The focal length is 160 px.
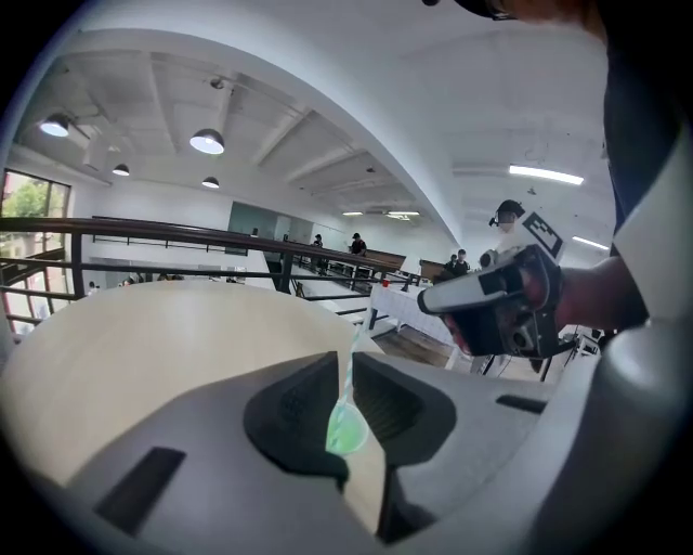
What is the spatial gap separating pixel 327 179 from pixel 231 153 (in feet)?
11.342

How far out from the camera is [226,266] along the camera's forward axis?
5546mm

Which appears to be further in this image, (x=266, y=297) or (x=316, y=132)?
(x=316, y=132)

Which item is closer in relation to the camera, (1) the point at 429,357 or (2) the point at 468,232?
(1) the point at 429,357

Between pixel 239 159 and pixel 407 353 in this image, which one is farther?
pixel 239 159

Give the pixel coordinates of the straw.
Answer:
(349, 374)

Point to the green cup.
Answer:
[344, 428]

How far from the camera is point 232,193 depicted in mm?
4778

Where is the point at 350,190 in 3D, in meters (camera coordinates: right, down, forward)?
(0.152, -3.258, 5.776)

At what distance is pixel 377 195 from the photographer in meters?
5.758

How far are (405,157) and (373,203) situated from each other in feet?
15.802

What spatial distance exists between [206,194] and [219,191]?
18.87 inches

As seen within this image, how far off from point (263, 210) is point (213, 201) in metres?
1.986

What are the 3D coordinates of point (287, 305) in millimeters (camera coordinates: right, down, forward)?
(-253, 126, 675)

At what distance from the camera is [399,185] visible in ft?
15.213

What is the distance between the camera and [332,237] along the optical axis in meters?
7.052

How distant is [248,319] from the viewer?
48.9cm

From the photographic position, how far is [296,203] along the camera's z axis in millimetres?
6617

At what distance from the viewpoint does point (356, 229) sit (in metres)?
7.630
